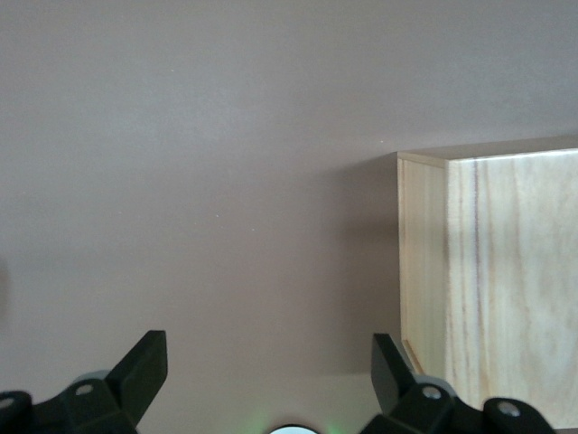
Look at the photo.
**Depth reading at the spot at pixel x=315, y=190? Round it.**
about 59 cm

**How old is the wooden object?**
I can't tell its age from the photo.

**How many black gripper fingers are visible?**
There are two black gripper fingers.

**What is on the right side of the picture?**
It is a pale, box-shaped object with a wood-grain surface.

**What's the depth to the box at pixel x=491, y=281? Round it.**
about 39 cm

**distance camera the spot at pixel x=39, y=221
Round it.**
about 62 cm

**Find the distance between the spot at pixel x=76, y=244 and the camera. Round it.**
about 63 cm

